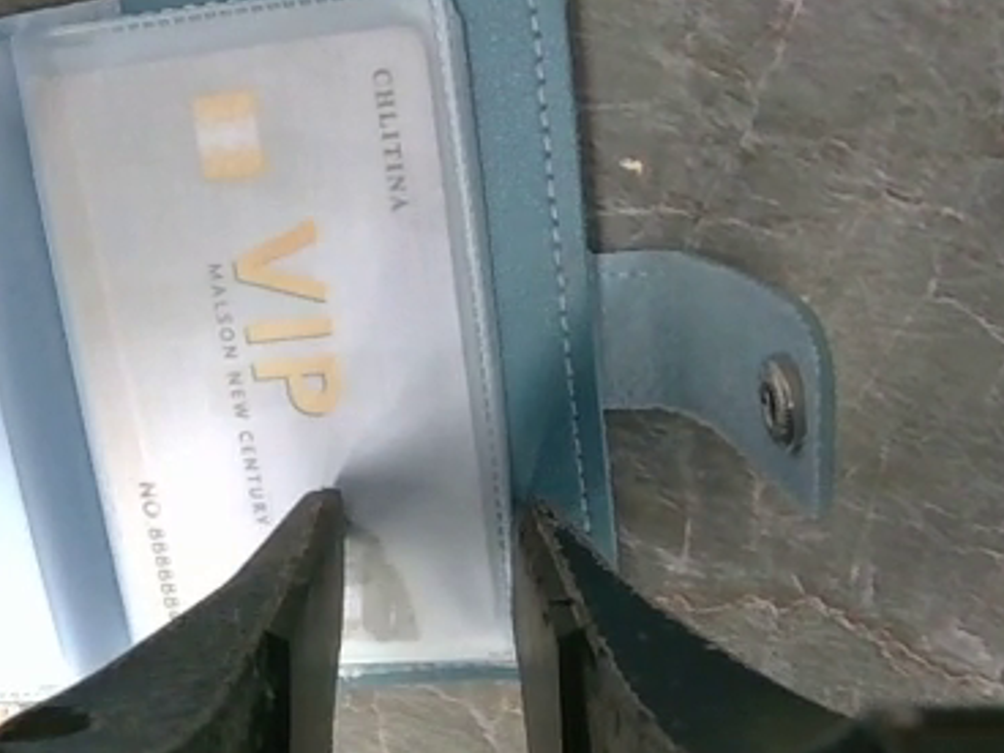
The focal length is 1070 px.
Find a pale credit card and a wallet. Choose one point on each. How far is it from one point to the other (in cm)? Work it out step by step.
Pale credit card: at (260, 192), depth ≈ 14.3 cm
Wallet: at (96, 279), depth ≈ 15.0 cm
Gap in the image plane ≈ 2.7 cm
Depth gap = 15.0 − 14.3 = 0.7 cm
Total distance = √(gap in the image plane² + depth gap²) = √(2.7² + 0.7²) = 2.8 cm
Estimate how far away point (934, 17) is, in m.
0.130
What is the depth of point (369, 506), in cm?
15.3
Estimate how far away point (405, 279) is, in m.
0.143
